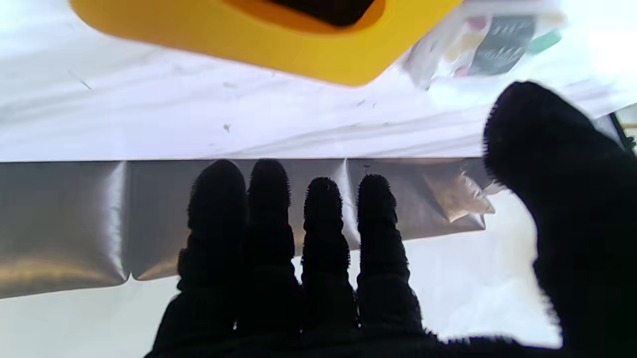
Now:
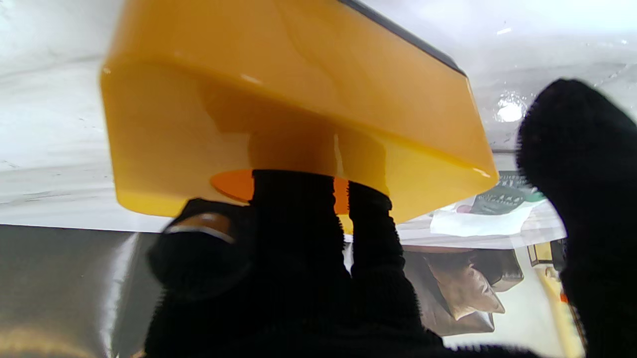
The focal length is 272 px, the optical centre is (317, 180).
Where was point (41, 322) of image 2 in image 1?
[45, 251]
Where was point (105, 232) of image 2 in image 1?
[90, 163]
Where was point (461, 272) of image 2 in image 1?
[454, 179]
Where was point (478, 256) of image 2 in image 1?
[470, 164]
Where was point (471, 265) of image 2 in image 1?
[463, 173]
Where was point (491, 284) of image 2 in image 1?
[483, 188]
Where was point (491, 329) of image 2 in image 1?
[483, 228]
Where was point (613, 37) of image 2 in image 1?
out of view
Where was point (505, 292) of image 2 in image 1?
[496, 194]
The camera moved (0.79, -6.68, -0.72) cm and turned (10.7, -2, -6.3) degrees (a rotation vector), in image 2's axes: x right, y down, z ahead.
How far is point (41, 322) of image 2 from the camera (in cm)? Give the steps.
In image 1: (45, 251)
Lens distortion: too large to triangulate
Estimated depth: about 33.8 cm
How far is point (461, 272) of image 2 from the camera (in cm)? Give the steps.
In image 1: (454, 179)
Lens distortion: small
Without the rotation = (454, 179) rotated by (-10.7, 2, 6.3) degrees = (466, 247)
Shift in y = 247 - 272 = -25 px
Pixels from centre = 247 - 180 = 67 px
Depth = (focal length * move down - pixels from centre * move ahead) / shift = (272 * (-6.68) - 67 * (-0.72)) / (-25) = (-1816.96 - (-48.24)) / (-25) = -1768.72 / (-25) = 70.7 cm
